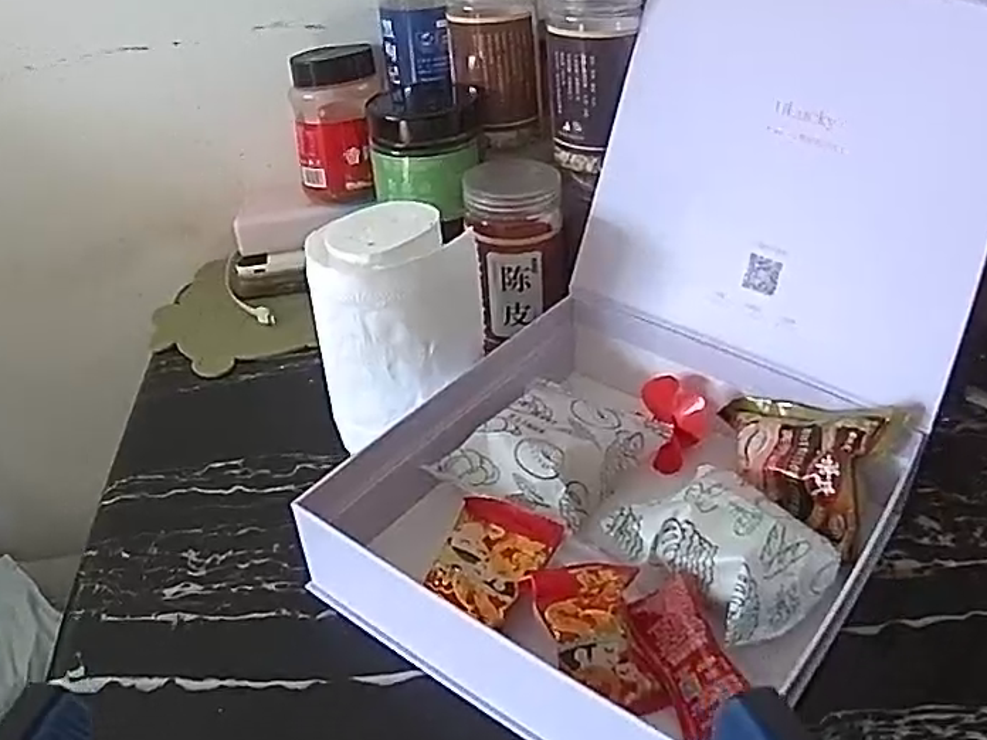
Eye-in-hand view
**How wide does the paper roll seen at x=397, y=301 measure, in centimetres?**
The real width of the paper roll seen at x=397, y=301 is roughly 8.4cm.

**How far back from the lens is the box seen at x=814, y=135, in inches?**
The camera is separated from the box seen at x=814, y=135 by 15.6in.

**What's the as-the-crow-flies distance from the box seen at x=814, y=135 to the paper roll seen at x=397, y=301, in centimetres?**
Between the box seen at x=814, y=135 and the paper roll seen at x=397, y=301, the distance is 23.6cm.

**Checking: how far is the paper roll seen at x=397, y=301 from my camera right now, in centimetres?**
The paper roll seen at x=397, y=301 sits 42.2cm from the camera.

